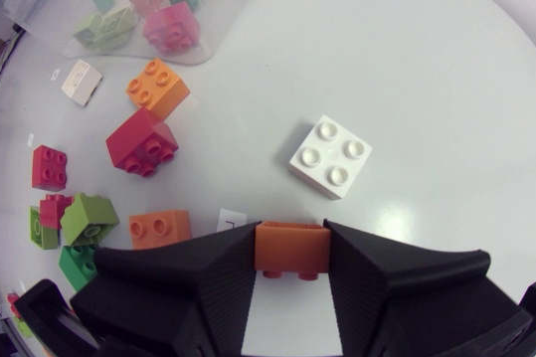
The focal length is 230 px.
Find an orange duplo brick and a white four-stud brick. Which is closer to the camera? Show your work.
Orange duplo brick: pixel (292, 250), depth ≈ 8.5 cm
White four-stud brick: pixel (331, 156), depth ≈ 11.0 cm
Comparison: 8.5 < 11.0
Closer to the camera: orange duplo brick
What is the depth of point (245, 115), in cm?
13.1
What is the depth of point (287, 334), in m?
0.108
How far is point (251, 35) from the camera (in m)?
0.143
